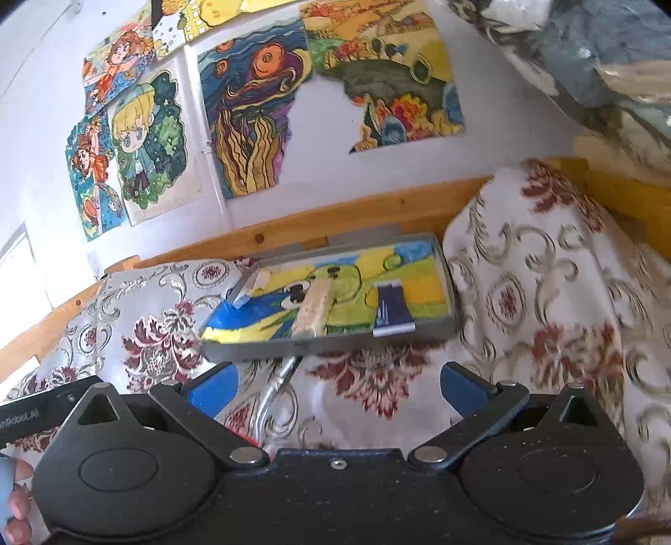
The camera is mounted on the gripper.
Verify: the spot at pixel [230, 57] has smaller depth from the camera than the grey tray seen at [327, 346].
no
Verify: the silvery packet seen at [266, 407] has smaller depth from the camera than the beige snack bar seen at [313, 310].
yes
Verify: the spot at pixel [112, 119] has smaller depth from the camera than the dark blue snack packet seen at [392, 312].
no
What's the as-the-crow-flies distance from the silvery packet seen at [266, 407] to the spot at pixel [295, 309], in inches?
approx. 7.4 inches
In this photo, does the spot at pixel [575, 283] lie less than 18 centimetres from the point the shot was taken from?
no
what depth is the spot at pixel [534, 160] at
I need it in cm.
approx. 40.2 centimetres
